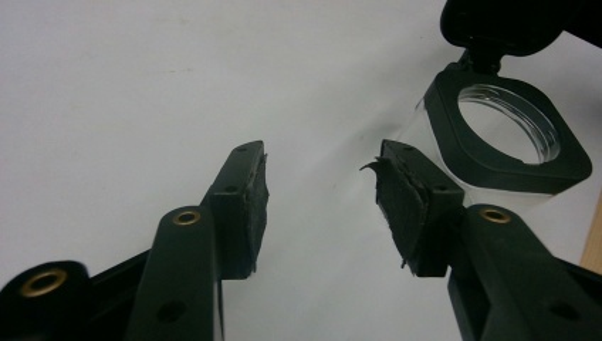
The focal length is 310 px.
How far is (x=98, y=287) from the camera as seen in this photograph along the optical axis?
63 mm

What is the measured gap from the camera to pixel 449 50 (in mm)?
356

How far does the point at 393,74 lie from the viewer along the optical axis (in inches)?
12.12

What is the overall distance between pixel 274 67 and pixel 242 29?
6.3 cm

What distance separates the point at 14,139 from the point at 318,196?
0.197 m

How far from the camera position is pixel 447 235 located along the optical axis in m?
0.079

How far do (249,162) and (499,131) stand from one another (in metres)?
0.279

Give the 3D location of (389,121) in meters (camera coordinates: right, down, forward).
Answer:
(0.077, -0.043, 0.267)

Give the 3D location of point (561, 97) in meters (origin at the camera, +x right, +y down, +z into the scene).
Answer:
(0.294, -0.083, 0.345)

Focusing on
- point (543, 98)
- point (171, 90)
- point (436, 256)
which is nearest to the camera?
point (436, 256)

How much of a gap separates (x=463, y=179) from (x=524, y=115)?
0.231 feet

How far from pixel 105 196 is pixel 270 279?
4.33 inches

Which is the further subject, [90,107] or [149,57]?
[149,57]

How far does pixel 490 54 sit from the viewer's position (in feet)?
0.667

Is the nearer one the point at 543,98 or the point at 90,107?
the point at 543,98

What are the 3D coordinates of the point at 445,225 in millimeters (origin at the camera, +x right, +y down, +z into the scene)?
(37, 14, 78)

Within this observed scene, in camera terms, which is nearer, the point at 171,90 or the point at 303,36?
the point at 171,90

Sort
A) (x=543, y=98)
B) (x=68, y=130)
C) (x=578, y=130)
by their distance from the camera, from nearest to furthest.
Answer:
1. (x=543, y=98)
2. (x=68, y=130)
3. (x=578, y=130)

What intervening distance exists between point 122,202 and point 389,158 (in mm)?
160

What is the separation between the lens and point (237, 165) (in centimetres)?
9.3

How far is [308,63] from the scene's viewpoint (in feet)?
0.959

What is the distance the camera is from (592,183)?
27.0 cm

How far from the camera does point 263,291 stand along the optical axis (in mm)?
170
